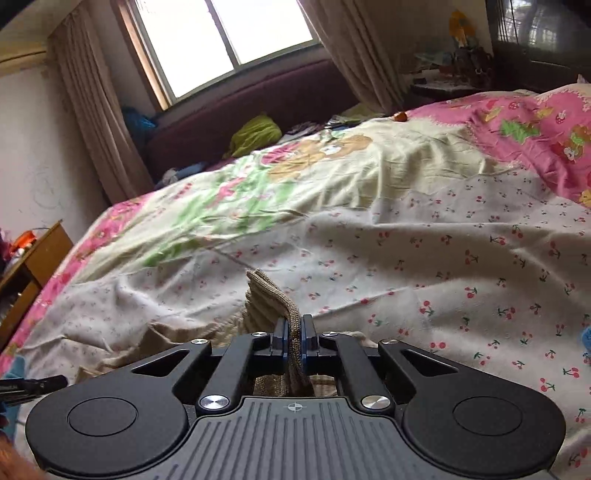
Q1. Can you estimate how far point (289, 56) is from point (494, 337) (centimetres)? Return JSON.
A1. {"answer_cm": 208.3}

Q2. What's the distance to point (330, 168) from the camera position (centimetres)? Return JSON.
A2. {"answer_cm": 55.7}

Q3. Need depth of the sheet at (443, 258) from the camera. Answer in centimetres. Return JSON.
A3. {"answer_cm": 25.0}

